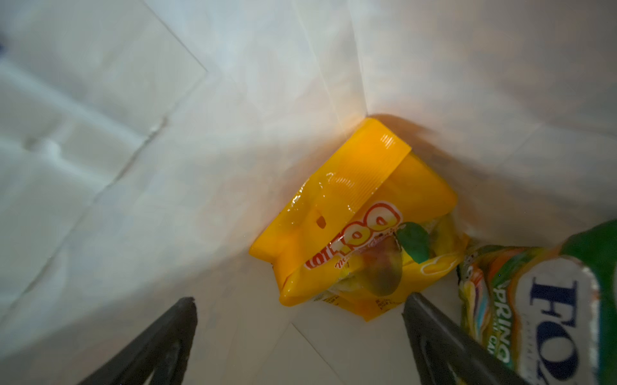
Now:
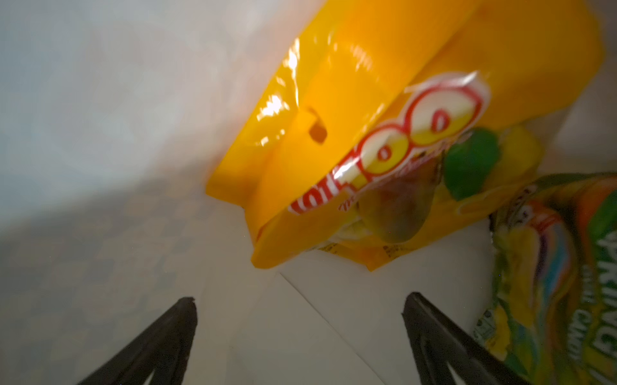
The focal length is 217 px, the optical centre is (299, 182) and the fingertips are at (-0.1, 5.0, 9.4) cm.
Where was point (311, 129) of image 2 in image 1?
[317, 220]
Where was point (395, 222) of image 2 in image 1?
[378, 278]
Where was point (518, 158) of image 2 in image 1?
[446, 237]
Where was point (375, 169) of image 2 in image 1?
[353, 242]
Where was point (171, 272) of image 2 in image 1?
[218, 318]
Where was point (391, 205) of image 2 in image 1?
[374, 265]
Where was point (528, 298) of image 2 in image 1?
[471, 331]
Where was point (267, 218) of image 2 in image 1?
[291, 270]
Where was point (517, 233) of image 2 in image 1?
[466, 286]
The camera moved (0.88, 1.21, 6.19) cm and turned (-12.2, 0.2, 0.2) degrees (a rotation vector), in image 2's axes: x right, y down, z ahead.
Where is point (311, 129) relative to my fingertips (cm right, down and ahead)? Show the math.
Same point in image 1: (317, 220)
Lens distortion: small, but non-square pixels can throw off triangulation
Depth ~ 7.8 cm
Right of the camera = (x - centre x) * depth / focal length = (311 - 299) * 7.8 / 217 = 0.4 cm
Down from the camera = (y - centre y) * depth / focal length = (129 - 182) * 7.8 / 217 = -1.9 cm
Offset = (right, down, depth) - fingertips = (0.4, -1.9, 7.8) - (-0.1, 5.0, 9.4) = (0.5, -6.9, -1.6) cm
Would the fingertips close on that exact spot? no
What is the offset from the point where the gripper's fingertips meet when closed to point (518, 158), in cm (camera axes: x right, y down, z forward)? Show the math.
Same point in image 1: (446, 237)
Lens distortion: small
Corrected for the turn = (446, 237) rotated by (12.2, -0.2, -0.2) degrees = (441, 189)
Disparity in x = 441 - 518 = -77 px
Pixels from centre = 441 - 299 = 142 px
Depth = (focal length * move right - pixels from centre * move ahead) / disparity = (217 * 0.88 - 142 * 6.19) / (-77) = (190.96 - 878.98) / (-77) = -688.02 / (-77) = 8.9 cm
Right of the camera = (x - centre x) * depth / focal length = (518 - 299) * 8.9 / 217 = 9.0 cm
Down from the camera = (y - centre y) * depth / focal length = (158 - 182) * 8.9 / 217 = -1.0 cm
Offset = (right, down, depth) - fingertips = (9.0, -1.0, 8.9) - (-0.1, 5.0, 9.4) = (9.1, -6.0, -0.5) cm
Would the fingertips close on that exact spot? no
